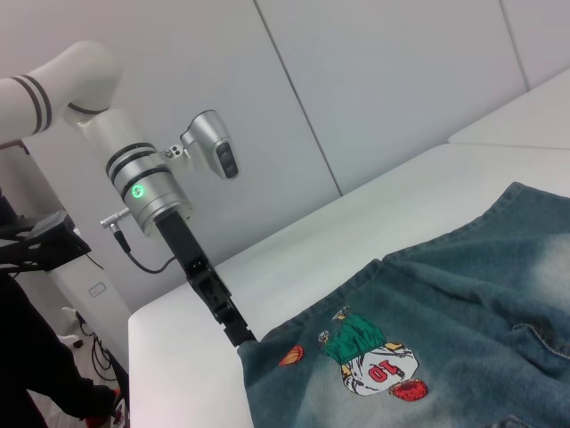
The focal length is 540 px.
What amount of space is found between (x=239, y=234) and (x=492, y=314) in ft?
1.717

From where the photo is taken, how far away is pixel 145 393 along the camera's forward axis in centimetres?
56.7

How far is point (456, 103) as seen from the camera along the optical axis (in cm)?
92.8

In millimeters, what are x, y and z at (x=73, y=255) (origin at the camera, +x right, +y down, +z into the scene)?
(-567, 105, 1422)

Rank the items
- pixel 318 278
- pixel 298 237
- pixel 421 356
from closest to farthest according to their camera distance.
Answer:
pixel 421 356, pixel 318 278, pixel 298 237

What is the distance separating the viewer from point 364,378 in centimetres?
42.8

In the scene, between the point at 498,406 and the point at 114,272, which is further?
the point at 114,272

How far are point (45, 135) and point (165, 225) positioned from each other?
39.7 centimetres

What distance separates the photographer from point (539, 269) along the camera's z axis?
0.455m

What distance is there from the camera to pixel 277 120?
851 mm

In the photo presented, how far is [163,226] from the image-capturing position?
0.464 metres

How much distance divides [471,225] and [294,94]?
1.252 feet

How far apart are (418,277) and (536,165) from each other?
260 millimetres

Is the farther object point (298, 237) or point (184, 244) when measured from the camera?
point (298, 237)

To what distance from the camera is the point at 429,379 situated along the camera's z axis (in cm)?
39.2

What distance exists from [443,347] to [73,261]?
122.5 centimetres

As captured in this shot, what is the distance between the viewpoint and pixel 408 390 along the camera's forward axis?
1.287 ft

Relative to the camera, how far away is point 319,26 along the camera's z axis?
2.736 ft

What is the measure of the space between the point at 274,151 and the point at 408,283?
40.4 centimetres

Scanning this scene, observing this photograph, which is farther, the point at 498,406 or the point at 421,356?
the point at 421,356

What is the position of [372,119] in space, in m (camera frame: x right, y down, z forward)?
(0.137, -0.160, 0.894)

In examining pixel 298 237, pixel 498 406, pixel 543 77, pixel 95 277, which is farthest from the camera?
pixel 95 277

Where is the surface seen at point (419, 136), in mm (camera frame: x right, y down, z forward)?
(222, -134, 924)
